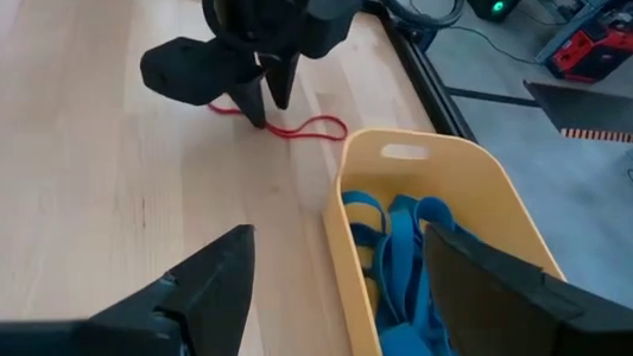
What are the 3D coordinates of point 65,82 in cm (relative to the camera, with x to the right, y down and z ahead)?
(-20.9, -8.0, 30.9)

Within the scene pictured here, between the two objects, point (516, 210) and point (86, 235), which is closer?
point (86, 235)

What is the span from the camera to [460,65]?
2.494 meters

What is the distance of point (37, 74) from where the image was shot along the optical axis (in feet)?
0.995

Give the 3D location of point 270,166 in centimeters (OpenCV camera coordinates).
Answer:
(-4.1, -1.0, 33.7)

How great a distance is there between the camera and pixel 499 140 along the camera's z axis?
214.2cm

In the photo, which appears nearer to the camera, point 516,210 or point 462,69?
point 516,210

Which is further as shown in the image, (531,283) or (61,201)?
(61,201)

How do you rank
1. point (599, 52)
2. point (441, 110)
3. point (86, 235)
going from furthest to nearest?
point (599, 52)
point (441, 110)
point (86, 235)

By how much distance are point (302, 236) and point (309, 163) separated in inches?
3.08

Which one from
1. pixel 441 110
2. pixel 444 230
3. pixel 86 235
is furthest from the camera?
pixel 441 110

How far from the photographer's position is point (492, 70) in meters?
2.626

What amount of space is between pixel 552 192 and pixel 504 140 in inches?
14.21

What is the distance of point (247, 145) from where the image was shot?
34.2 centimetres

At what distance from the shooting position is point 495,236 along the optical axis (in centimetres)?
31.1

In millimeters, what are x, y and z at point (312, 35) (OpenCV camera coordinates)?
(-3, -98, 264)

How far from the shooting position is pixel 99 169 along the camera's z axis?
0.906ft

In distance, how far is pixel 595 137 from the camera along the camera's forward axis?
2.593 m

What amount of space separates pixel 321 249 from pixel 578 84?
3.437 meters

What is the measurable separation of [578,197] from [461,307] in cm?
243.8

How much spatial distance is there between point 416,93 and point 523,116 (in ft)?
7.318

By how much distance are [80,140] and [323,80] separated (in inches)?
10.14

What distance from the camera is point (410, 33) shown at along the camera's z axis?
1.776ft
